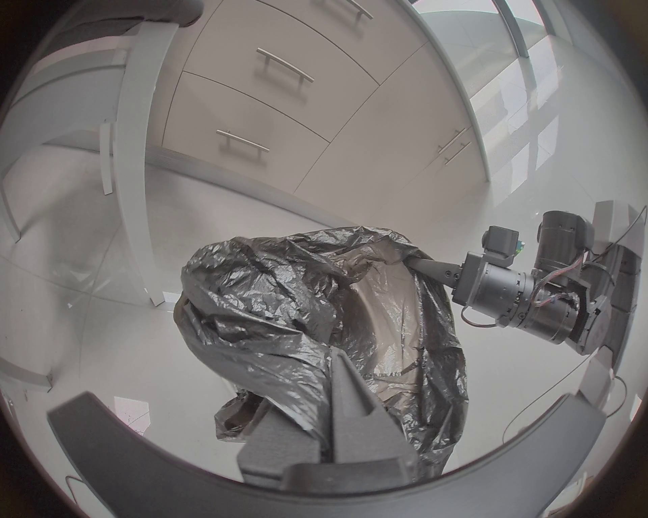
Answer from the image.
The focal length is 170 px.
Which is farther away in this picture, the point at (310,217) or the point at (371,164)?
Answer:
point at (310,217)
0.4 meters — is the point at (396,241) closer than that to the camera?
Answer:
Yes
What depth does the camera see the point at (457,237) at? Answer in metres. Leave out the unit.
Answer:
0.801
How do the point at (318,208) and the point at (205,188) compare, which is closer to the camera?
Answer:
point at (205,188)
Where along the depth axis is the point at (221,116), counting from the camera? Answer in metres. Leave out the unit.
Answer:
0.332
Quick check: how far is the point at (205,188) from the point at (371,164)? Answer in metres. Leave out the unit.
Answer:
0.587
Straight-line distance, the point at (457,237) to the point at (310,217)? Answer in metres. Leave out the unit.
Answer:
0.792
